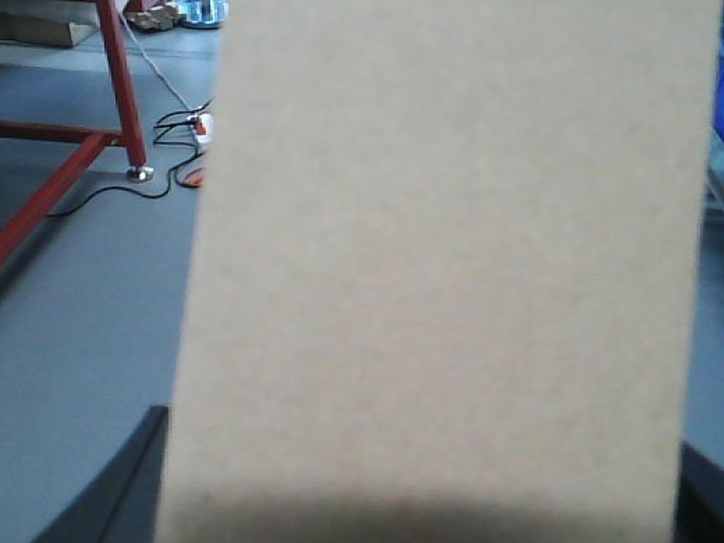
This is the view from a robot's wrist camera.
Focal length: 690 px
<question>Quick one: depth of the spot at [220, 525]?</question>
<answer>7.3 cm</answer>
<question>Give me the depth of the spot at [476, 194].</question>
<answer>7.4 cm</answer>
<question>camera to the spot at [336, 217] distance pls</question>
<answer>7.5 cm</answer>
<question>What is the Euclidean distance between the spot at [476, 194] and the spot at [607, 167]?</question>
<answer>1.5 cm</answer>
<question>what is distance of the spot at [607, 167] to the camera</question>
<answer>7.5 cm</answer>
